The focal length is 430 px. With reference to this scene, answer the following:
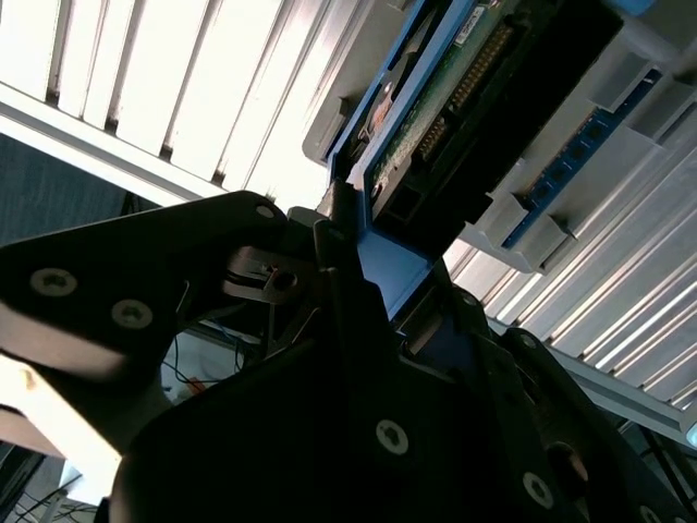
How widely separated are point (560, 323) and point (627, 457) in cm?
31.0

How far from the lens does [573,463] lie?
0.093 meters

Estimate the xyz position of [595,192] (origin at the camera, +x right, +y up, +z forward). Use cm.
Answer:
(17.7, 4.8, 30.6)

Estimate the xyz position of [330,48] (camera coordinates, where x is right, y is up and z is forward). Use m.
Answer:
(-0.010, 0.131, 0.265)

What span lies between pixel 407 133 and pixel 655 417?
0.464 meters

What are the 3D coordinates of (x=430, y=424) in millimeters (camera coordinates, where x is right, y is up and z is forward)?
(15, -29, 75)

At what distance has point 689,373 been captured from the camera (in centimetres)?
40.2

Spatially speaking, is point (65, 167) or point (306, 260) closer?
point (306, 260)

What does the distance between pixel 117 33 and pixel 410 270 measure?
0.834ft

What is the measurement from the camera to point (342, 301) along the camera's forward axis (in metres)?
0.086

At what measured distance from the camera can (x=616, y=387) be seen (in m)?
0.413

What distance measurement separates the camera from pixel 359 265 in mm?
105

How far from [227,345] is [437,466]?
1303 mm

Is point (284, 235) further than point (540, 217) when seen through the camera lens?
No

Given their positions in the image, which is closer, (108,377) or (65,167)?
(108,377)

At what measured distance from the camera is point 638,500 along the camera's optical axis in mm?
80

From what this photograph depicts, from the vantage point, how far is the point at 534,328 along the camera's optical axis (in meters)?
0.376

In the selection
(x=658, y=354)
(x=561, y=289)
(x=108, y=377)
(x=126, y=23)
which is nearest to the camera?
(x=108, y=377)

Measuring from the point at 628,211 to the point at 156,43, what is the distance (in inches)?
13.64

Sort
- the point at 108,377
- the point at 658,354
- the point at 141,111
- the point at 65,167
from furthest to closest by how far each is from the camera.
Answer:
1. the point at 65,167
2. the point at 658,354
3. the point at 141,111
4. the point at 108,377

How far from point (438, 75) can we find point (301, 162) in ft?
0.616

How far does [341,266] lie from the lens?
3.93 inches

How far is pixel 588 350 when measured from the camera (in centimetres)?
39.3
